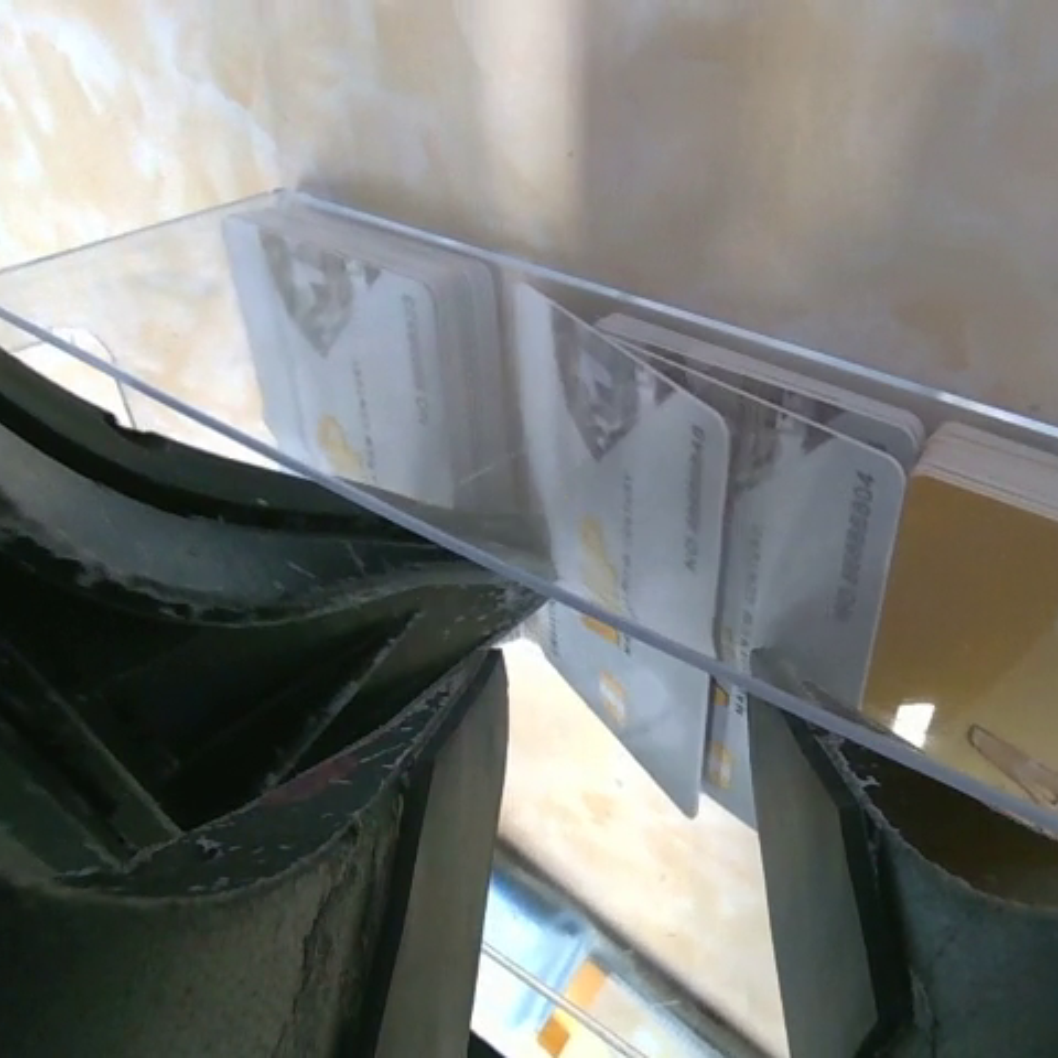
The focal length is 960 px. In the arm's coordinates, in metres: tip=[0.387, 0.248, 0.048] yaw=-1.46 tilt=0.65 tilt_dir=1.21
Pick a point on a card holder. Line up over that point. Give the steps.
Card holder: at (545, 970)
Where the gripper would land: (663, 632)
Gap right in the image ≈ -0.054 m
Gap up in the image ≈ -0.174 m
Image right, in the arm's axes = (cos(yaw), sin(yaw)) = (cos(-1.46), sin(-1.46)) = (0.111, -0.994)
Image up, in the arm's axes = (-sin(yaw), cos(yaw)) = (0.994, 0.111)
Move = gap right × image right + gap up × image up = -0.054 × (0.111, -0.994) + (-0.174) × (0.994, 0.111) = (-0.179, 0.034) m
New position = tip + move = (0.387, 0.248) + (-0.179, 0.034) = (0.208, 0.282) m
Length of the move = √((-0.179)² + 0.034²) = 0.182 m
Lined up before the move (within 0.02 m)? 0.182 ≥ 0.02, so no
